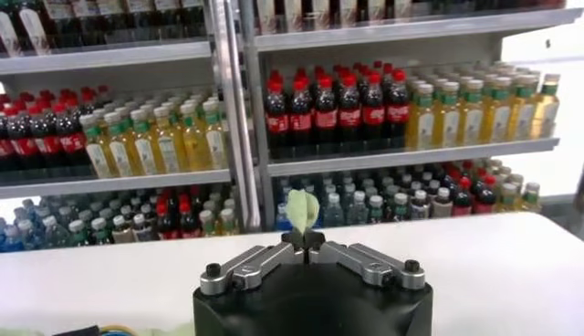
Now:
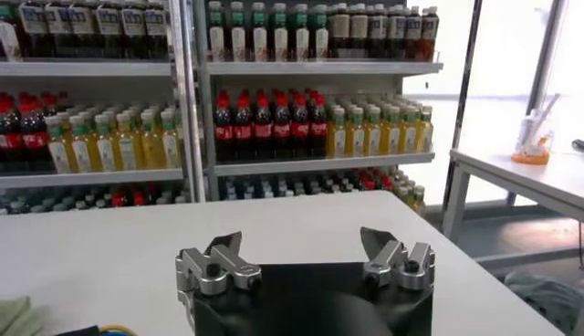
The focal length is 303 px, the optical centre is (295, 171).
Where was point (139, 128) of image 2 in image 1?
[180, 123]
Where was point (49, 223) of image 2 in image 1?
[54, 271]
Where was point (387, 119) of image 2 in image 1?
[490, 95]
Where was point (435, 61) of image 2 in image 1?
[570, 6]
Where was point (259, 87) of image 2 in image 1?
[318, 63]
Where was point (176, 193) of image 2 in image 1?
[225, 195]
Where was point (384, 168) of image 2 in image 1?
[477, 158]
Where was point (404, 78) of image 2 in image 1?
[508, 38]
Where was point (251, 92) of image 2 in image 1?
[308, 71]
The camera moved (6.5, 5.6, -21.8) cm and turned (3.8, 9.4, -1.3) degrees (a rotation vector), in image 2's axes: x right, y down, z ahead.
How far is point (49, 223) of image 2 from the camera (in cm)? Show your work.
Same point in image 1: (54, 271)
Lens distortion: small
With the camera's turn undone = (54, 271) rotated by (-3.8, -9.4, 1.3) degrees = (-52, 306)
Shift in x = -52 - 49 = -101 px
Pixels from centre = -52 - 295 = -347 px
Depth = (focal length * move right - pixels from centre * move ahead) / shift = (303 * 6.5 - (-347) * (-21.8)) / (-101) = (1969.5 - 7564.6) / (-101) = -5595.1 / (-101) = 55.4 cm
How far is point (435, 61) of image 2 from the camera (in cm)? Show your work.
Same point in image 1: (570, 6)
Lens distortion: small
With the camera's turn undone = (570, 6) rotated by (-3.8, -9.4, 1.3) degrees = (487, 53)
Shift in x = 487 - 435 = 52 px
Pixels from centre = 487 - 295 = 192 px
Depth = (focal length * move right - pixels from centre * move ahead) / shift = (303 * 6.5 - 192 * (-21.8)) / 52 = (1969.5 - (-4185.6)) / 52 = 6155.1 / 52 = 118.4 cm
